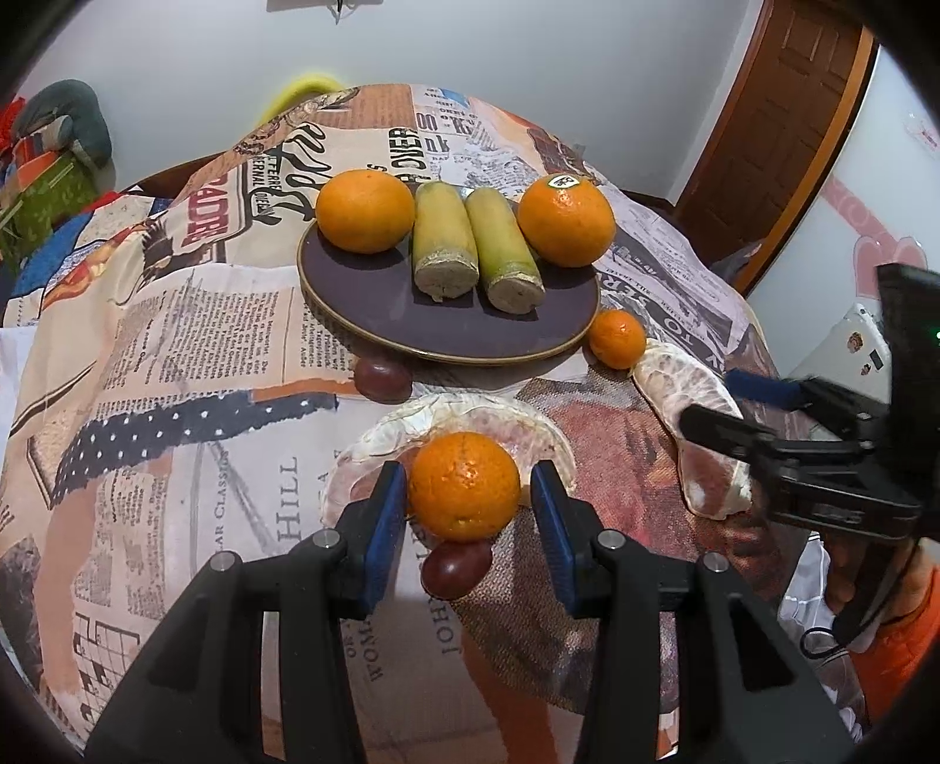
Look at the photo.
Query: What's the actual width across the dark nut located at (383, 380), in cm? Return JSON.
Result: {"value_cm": 2.6}
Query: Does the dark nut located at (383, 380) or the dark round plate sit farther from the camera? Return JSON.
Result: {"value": "dark round plate"}
